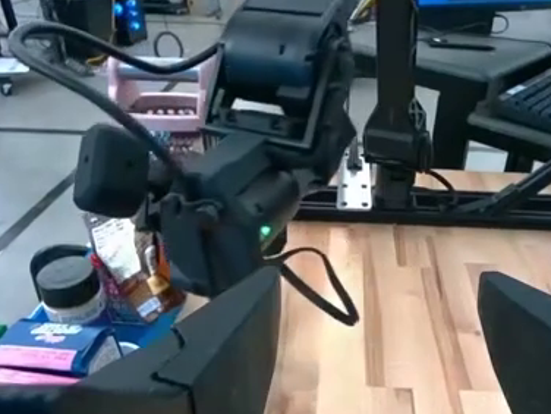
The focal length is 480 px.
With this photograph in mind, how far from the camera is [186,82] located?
0.518 meters

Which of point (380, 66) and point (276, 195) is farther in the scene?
point (380, 66)

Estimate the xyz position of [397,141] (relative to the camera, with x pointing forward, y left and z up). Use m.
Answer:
(0.590, -0.156, 0.083)

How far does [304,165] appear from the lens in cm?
28.3

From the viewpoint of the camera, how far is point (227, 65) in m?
0.291

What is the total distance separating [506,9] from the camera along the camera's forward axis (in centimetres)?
94.3

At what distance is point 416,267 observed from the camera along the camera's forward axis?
0.577 meters

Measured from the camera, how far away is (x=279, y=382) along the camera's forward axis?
44.6cm

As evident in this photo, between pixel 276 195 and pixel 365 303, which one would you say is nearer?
pixel 276 195

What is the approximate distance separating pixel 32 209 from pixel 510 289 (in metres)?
2.543

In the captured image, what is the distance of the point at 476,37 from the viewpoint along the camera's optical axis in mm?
1001

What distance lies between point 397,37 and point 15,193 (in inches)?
95.53

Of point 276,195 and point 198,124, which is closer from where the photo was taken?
point 276,195

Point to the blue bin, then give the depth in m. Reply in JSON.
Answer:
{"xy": [85, 336], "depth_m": 0.331}

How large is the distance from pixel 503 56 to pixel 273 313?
991 mm

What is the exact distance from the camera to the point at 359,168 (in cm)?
74.0

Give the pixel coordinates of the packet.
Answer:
(123,254)

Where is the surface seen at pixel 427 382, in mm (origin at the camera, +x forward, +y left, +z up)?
(433, -143, -166)

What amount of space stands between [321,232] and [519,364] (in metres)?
0.569
